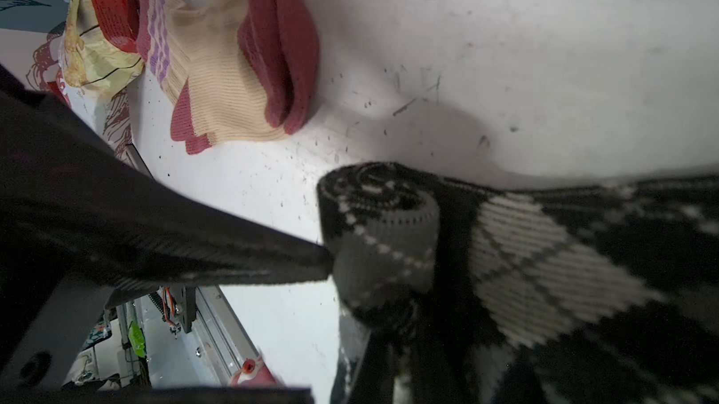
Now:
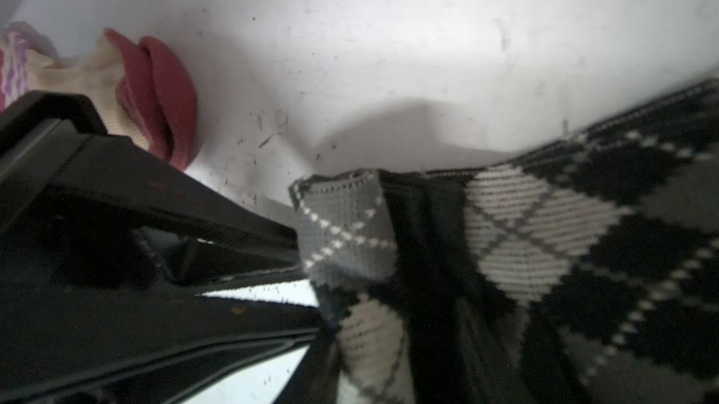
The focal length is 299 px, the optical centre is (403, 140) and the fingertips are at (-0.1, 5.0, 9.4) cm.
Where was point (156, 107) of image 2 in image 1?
[279, 54]
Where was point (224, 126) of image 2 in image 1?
[350, 83]
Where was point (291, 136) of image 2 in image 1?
[442, 105]
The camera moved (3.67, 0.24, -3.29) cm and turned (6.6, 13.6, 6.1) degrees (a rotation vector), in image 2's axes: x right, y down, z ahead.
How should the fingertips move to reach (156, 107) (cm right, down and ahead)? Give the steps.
Same point in image 1: (279, 54)
Lens distortion: small
Without the rotation = (279, 54) rotated by (-6.6, -13.6, -6.1) degrees = (181, 100)
Parallax in x = 181 - 156 = 25 px
Pixels from centre = 181 - 403 = -222 px
Depth = (focal length · move right - pixels from centre · move ahead) / parallax = (299 · 3.67 - (-222) · (-3.29)) / 25 = (1097.33 - 730.38) / 25 = 366.95 / 25 = 14.7 cm
Right of the camera ≈ -12.2 cm
Down from the camera ≈ -1.5 cm
Offset = (right, down, depth) - fingertips = (-12.2, -1.5, 14.7) - (-0.1, 5.0, 9.4) = (-12.1, -6.5, 5.3) cm
Is that point where the fingertips would close? no
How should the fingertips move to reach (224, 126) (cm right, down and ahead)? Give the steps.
Same point in image 1: (350, 83)
Lens distortion: small
Without the rotation = (350, 83) rotated by (-6.6, -13.6, -6.1) degrees = (269, 125)
Parallax in x = 269 - 224 = 45 px
Pixels from centre = 269 - 403 = -134 px
Depth = (focal length · move right - pixels from centre · move ahead) / parallax = (299 · 3.67 - (-134) · (-3.29)) / 45 = (1097.33 - 440.86) / 45 = 656.47 / 45 = 14.6 cm
Right of the camera = (x - centre x) · depth / focal length = (224 - 403) · 14.6 / 299 = -8.7 cm
Down from the camera = (y - centre y) · depth / focal length = (126 - 140) · 14.6 / 299 = -0.7 cm
Offset = (right, down, depth) - fingertips = (-8.7, -0.7, 14.6) - (-0.1, 5.0, 9.4) = (-8.6, -5.7, 5.2) cm
Is that point where the fingertips would close? no
